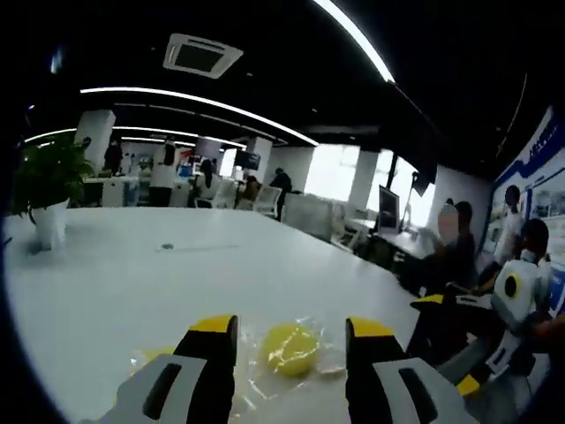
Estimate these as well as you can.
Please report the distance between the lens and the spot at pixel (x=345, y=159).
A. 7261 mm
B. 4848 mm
B
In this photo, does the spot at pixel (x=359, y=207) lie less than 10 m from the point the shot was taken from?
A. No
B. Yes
B
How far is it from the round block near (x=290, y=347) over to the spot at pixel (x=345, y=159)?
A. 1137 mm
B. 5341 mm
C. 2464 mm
B
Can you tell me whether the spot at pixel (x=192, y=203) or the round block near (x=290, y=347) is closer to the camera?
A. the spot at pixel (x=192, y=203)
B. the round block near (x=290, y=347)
B
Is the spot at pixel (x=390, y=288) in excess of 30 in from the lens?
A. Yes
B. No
B
